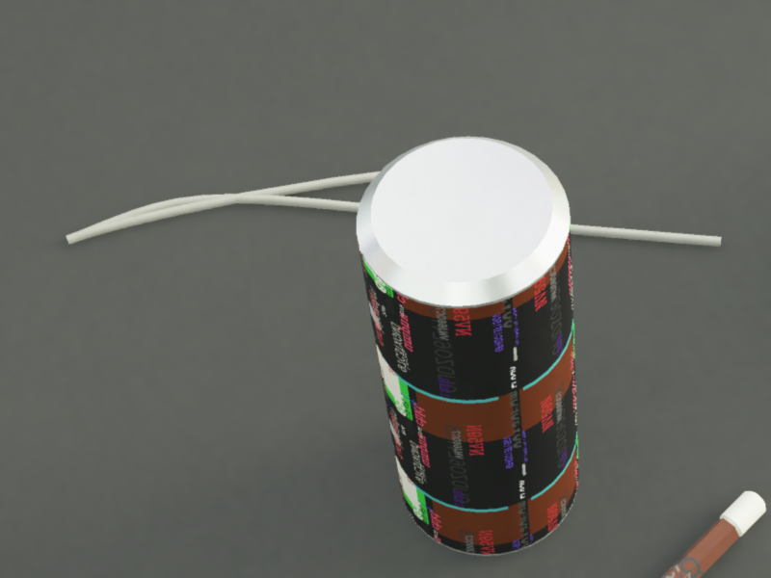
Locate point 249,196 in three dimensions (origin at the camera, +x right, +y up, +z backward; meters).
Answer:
(-0.046, 0.031, -0.678)

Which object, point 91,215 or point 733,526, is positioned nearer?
point 733,526

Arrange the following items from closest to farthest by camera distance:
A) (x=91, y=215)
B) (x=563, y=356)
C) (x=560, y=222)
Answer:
(x=560, y=222), (x=563, y=356), (x=91, y=215)

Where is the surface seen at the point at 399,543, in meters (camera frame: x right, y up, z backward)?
(0.004, -0.075, -0.600)

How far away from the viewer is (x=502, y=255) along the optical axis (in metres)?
0.491

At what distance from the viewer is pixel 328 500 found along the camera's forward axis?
61.1 cm

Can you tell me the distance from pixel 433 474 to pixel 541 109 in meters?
0.178

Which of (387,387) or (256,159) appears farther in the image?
(256,159)

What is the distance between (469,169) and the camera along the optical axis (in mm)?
508

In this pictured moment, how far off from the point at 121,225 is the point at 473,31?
143 mm

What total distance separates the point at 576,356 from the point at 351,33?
16.0 cm

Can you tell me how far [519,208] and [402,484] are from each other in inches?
4.82

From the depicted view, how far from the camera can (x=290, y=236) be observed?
671 mm

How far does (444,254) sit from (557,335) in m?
0.044

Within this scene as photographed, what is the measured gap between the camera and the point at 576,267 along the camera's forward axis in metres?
0.653

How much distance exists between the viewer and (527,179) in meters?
0.504

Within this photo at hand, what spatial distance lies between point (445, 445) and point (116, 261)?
17.3 centimetres

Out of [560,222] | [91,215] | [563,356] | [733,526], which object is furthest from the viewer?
[91,215]

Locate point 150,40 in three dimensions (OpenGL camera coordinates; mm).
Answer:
(-84, 89, -729)

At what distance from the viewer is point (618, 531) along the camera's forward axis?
0.595 metres

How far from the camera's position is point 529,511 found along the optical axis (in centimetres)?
57.4

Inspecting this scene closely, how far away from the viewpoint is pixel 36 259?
26.58 inches

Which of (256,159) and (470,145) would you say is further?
(256,159)
